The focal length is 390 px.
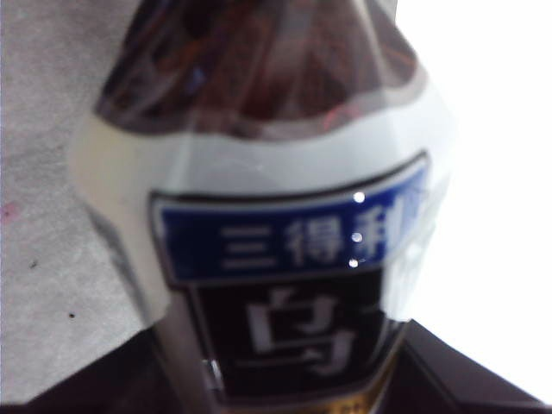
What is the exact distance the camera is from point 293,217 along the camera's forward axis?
0.136 meters

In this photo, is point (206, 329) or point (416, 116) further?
point (416, 116)

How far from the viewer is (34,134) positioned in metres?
0.200

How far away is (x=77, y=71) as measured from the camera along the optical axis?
0.208 meters

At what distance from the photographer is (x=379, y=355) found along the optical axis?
95 millimetres

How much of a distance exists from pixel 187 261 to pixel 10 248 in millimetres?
147

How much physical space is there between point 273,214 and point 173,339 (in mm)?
55

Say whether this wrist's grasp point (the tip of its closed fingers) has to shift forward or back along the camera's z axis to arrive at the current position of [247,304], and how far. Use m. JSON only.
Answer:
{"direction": "back", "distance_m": 0.044}

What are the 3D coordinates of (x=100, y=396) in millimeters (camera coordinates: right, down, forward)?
(-32, 34, 69)

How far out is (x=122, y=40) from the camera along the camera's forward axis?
0.729 ft

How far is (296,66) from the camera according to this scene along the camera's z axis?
0.769 feet

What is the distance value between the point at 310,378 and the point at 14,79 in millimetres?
199

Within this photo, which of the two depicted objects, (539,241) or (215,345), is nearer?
(215,345)

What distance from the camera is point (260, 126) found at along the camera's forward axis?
0.228 metres

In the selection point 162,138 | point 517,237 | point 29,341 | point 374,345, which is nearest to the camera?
point 374,345

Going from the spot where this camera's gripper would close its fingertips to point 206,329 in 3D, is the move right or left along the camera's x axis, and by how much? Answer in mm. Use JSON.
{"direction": "left", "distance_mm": 18}

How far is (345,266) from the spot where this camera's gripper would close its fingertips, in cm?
5.4

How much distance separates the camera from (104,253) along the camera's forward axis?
0.866ft

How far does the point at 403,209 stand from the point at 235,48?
0.541ft

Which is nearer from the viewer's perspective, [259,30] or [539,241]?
[259,30]

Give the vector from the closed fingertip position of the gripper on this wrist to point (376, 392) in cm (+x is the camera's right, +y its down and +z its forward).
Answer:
(2.0, 1.3, -3.4)

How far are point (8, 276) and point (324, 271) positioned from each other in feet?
0.609

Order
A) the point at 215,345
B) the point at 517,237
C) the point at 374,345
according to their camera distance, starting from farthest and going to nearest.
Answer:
the point at 517,237 > the point at 374,345 > the point at 215,345

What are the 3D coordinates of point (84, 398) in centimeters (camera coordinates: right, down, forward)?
(-3.5, 3.4, 6.8)

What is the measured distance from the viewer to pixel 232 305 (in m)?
0.079

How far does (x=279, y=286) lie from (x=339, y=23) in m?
0.230

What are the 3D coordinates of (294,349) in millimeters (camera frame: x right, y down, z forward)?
(2, 23, 63)
